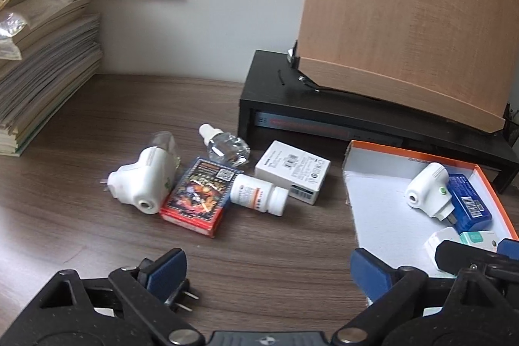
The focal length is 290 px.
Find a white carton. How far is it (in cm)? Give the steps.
Location: (286, 166)
Opposite edges: (260, 158), (322, 183)
Size in the image = √((322 − 260)² + (183 − 158)²) = 67 px
Physical size ≈ 7.6 cm
Depth = focal length × physical size ÷ size in the image = 290 × 7.6 ÷ 67 = 32.9 cm
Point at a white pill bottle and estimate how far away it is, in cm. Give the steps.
Location: (250, 192)
Opposite edges: (232, 186), (285, 203)
Size in the image = √((285 − 232)² + (203 − 186)²) = 56 px
Physical size ≈ 5.7 cm
Depth = focal length × physical size ÷ size in the image = 290 × 5.7 ÷ 56 = 29.5 cm
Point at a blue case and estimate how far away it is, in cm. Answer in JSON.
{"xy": [473, 216], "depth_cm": 29.9}
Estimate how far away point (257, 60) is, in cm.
41.9
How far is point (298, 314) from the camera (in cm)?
23.3
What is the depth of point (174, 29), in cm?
45.5
